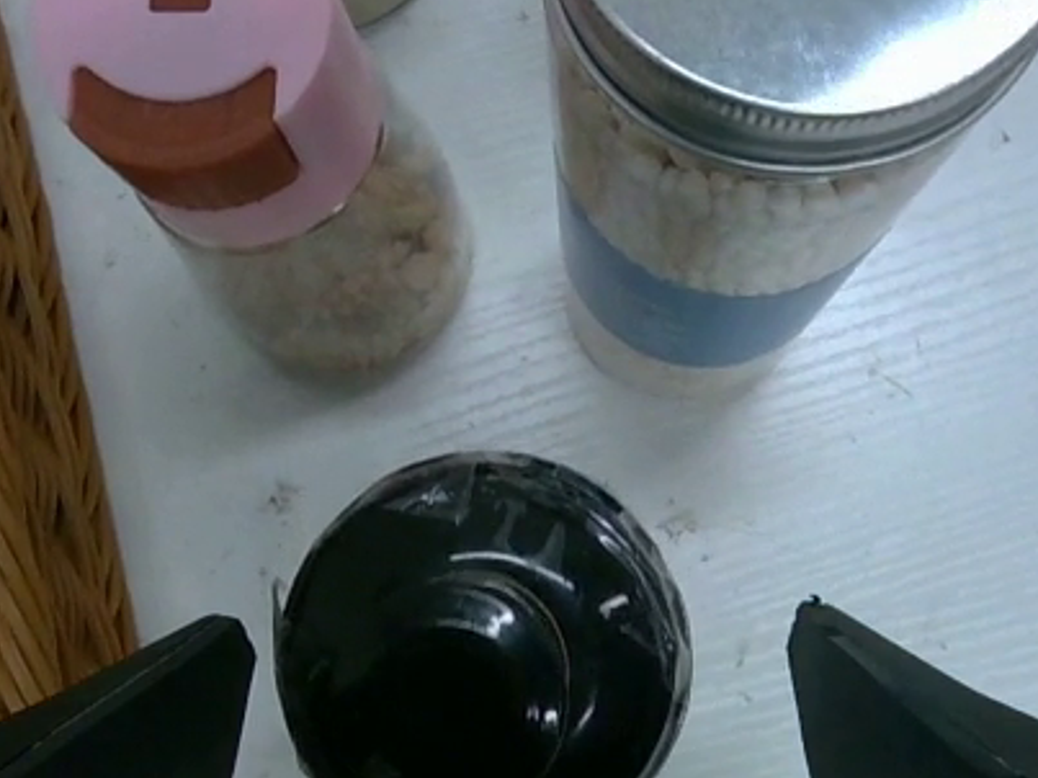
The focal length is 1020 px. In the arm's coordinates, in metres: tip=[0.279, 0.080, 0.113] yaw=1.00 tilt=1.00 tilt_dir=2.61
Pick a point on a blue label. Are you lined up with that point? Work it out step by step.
Blue label: pixel (676, 325)
Spot straight below the gripper: (516, 634)
Error right in the image ≈ 0.027 m
Error up in the image ≈ 0.053 m
Image right, in the arm's axes = (cos(yaw), sin(yaw)) = (cos(1.00), sin(1.00)) = (0.540, 0.841)
Image up, in the arm's axes = (-sin(yaw), cos(yaw)) = (-0.841, 0.540)
Move = error right * image right + error up * image up = 0.027 * (0.540, 0.841) + 0.053 * (-0.841, 0.540) = (-0.030, 0.051) m
New position = tip + move = (0.279, 0.080) + (-0.030, 0.051) = (0.249, 0.131) m
Length of the move = sqrt((-0.030)^2 + 0.051^2) = 0.059 m
Lined up (within 0.02 m)? 0.059 >= 0.02, so no
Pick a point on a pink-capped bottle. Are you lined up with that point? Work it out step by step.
Pink-capped bottle: pixel (204, 63)
Spot straight below the gripper: (516, 634)
Error right in the image ≈ -0.043 m
Error up in the image ≈ 0.084 m
Image right, in the arm's axes = (cos(yaw), sin(yaw)) = (cos(1.00), sin(1.00)) = (0.540, 0.841)
Image up, in the arm's axes = (-sin(yaw), cos(yaw)) = (-0.841, 0.540)
Move = error right * image right + error up * image up = -0.043 * (0.540, 0.841) + 0.084 * (-0.841, 0.540) = (-0.094, 0.009) m
New position = tip + move = (0.279, 0.080) + (-0.094, 0.009) = (0.185, 0.089) m
Length of the move = sqrt((-0.094)^2 + 0.009^2) = 0.094 m
Lined up (within 0.02 m)? 0.094 >= 0.02, so no
